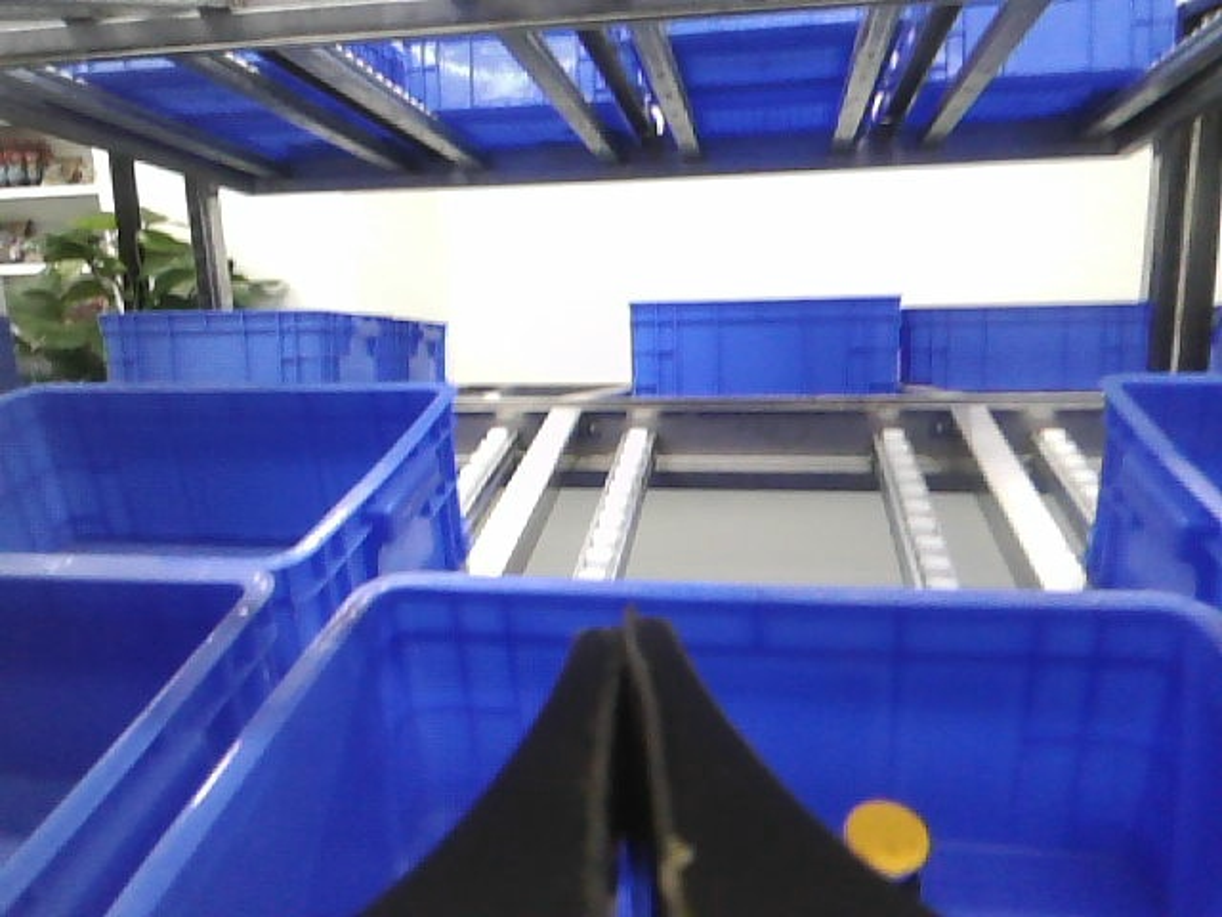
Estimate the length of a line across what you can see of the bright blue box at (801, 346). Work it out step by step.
Physical size ≈ 41.7 cm
Edge pixels: (632, 350), (898, 345)
Size in pixels = √((898 − 632)² + (350 − 345)²) = 266 px
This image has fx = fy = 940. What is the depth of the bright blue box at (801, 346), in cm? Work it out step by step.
Distance = focal length × physical size / size in pixels = 940 × 41.7 / 266 = 147.4 cm
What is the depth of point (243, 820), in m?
0.378
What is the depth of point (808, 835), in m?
0.071
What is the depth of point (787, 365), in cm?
150.1
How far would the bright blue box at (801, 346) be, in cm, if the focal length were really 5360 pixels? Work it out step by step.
Distance = focal length × physical size / size in pixels = 5360 × 41.7 / 266 = 840.3 cm
